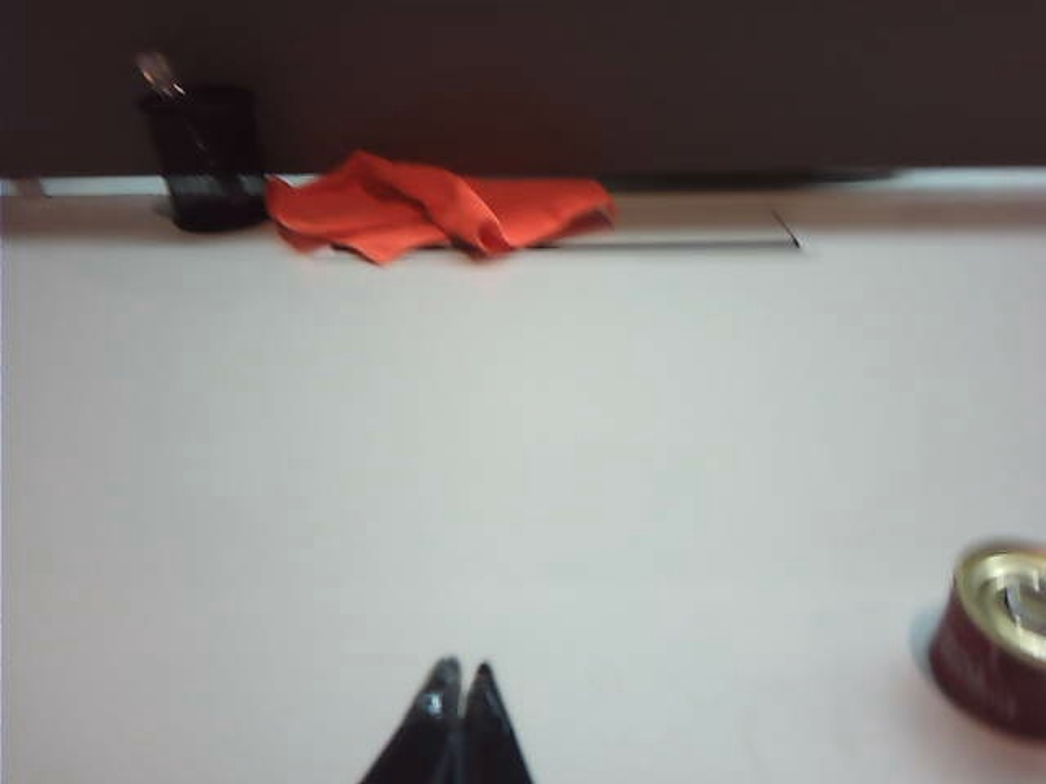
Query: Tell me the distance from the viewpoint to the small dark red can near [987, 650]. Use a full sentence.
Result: The distance between the camera and the small dark red can near [987, 650] comes out to 23.9 centimeters.
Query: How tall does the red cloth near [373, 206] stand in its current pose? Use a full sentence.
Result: The red cloth near [373, 206] stands 3.9 centimeters high.
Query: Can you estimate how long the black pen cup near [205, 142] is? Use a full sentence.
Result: The estimate for the length of the black pen cup near [205, 142] is 11.6 centimeters.
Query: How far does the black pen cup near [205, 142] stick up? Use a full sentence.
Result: The black pen cup near [205, 142] stands 9.9 centimeters high.
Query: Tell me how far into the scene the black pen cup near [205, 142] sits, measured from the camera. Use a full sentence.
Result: The distance from the camera to the black pen cup near [205, 142] is 60.2 centimeters.
